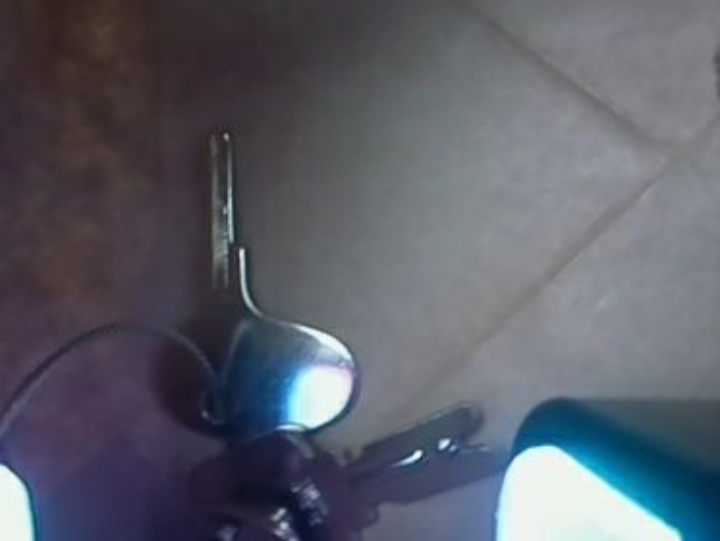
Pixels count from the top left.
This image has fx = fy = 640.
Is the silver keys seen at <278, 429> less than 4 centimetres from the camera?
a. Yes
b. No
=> b. No
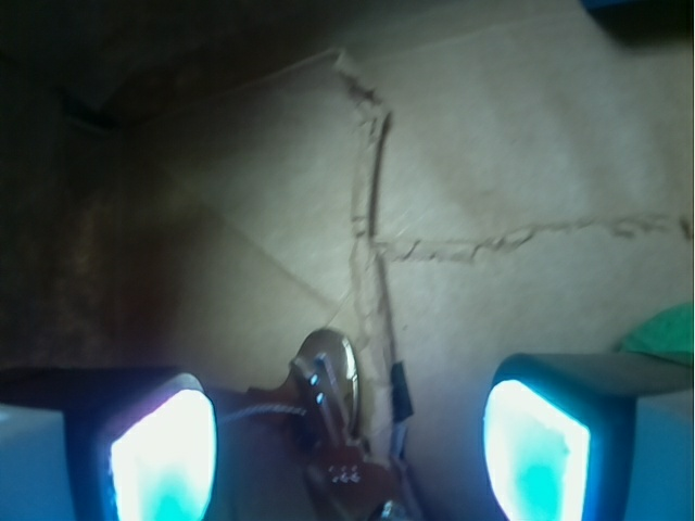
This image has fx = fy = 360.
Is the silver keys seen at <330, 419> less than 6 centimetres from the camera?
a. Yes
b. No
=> b. No
